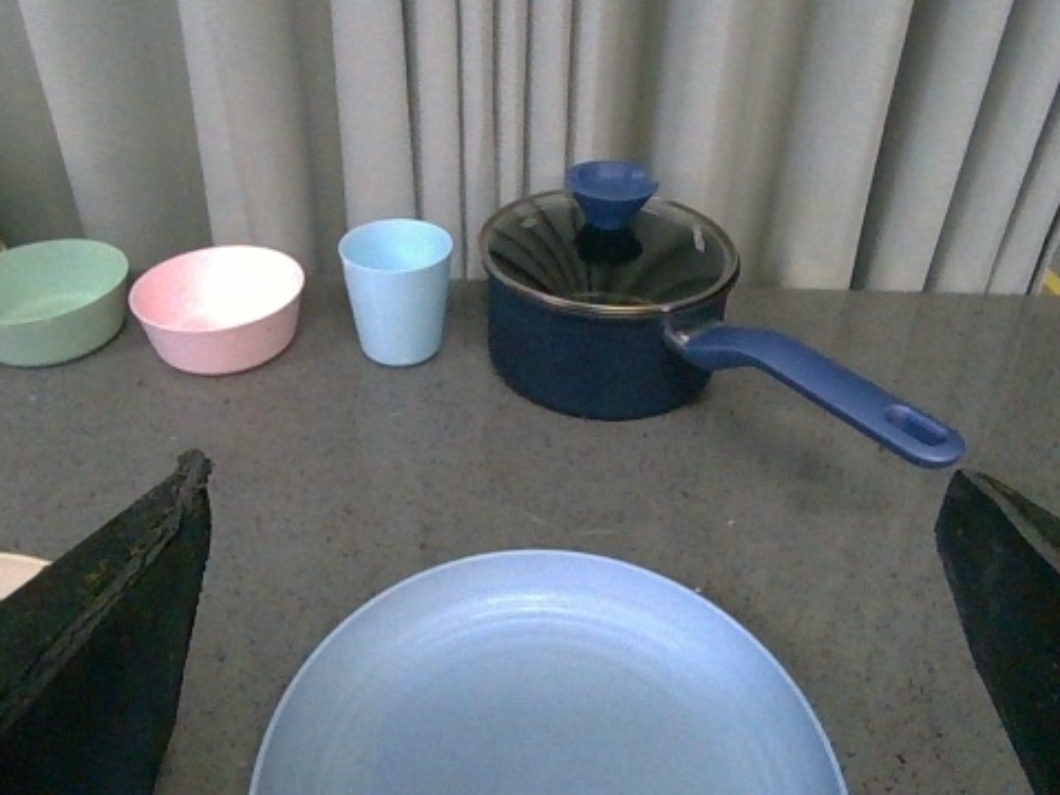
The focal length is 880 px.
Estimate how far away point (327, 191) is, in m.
0.701
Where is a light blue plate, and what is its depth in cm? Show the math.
Position in the image: (548, 696)
Edges: (290, 683), (793, 683)
Size in pixels = 793 − 290 = 503 px
Real size ≈ 20.4 cm
Depth = focal length × real size / size in pixels = 880 × 20.4 / 503 = 35.7 cm
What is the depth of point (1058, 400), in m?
0.579
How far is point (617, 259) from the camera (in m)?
0.562
